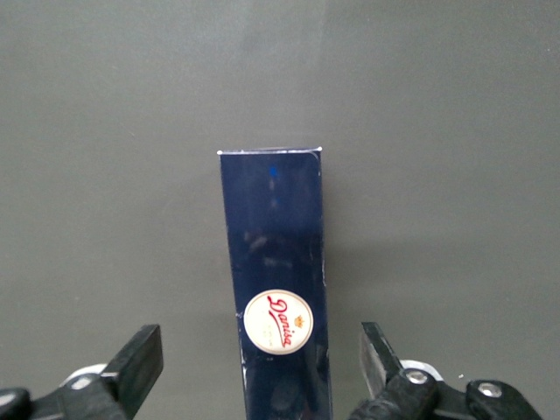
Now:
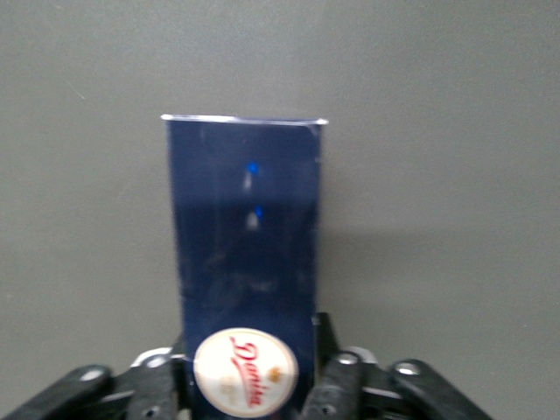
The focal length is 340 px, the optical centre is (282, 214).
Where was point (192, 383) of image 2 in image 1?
[242, 335]
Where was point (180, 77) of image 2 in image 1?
[209, 113]
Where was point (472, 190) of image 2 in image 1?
[451, 188]
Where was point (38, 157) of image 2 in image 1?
[98, 184]
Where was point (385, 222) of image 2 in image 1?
[381, 219]
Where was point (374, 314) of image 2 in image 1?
[378, 297]
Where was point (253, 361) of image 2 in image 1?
[283, 313]
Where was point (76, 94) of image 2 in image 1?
[127, 132]
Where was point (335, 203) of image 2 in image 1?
[339, 205]
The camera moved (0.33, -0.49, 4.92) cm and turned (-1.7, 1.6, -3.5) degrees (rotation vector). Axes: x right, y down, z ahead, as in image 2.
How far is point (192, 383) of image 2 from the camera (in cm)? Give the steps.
Match in image 1: (242, 335)
Lens distortion: small
Corrected for the turn = (242, 335) rotated by (1.7, -1.6, 3.5) degrees = (226, 321)
Parallax in y = 321 − 383 = -62 px
Pixels from centre = 321 − 214 = 107 px
Depth = (focal length × move down − pixels from centre × move ahead) ÷ parallax = (340 × (-0.49) − 107 × 4.92) ÷ (-62) = (-166.6 − 526.44) ÷ (-62) = -693.04 ÷ (-62) = 11.2 cm
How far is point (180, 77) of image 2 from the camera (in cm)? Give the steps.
Match in image 1: (209, 113)
Lens distortion: small
Corrected for the turn = (209, 113) rotated by (1.7, -1.6, 3.5) degrees = (205, 97)
Parallax in x = 205 − 180 = 25 px
Pixels from centre = 205 − 282 = -77 px
Depth = (focal length × move right − pixels from centre × move ahead) ÷ parallax = (340 × 0.33 − (-77) × 4.92) ÷ 25 = (112.2 − (-378.84)) ÷ 25 = 491.04 ÷ 25 = 19.6 cm
